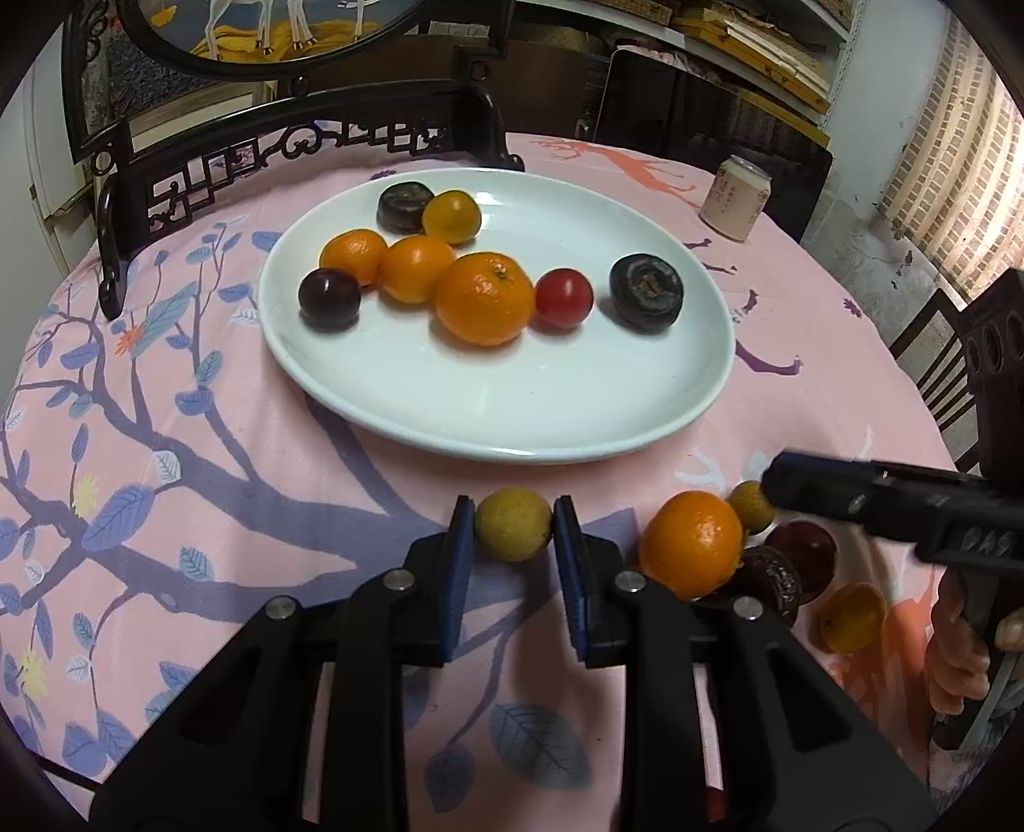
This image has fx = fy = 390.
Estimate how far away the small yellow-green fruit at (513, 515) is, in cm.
12.3
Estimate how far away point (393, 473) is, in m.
0.146
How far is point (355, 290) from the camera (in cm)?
16.9
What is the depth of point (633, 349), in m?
0.202
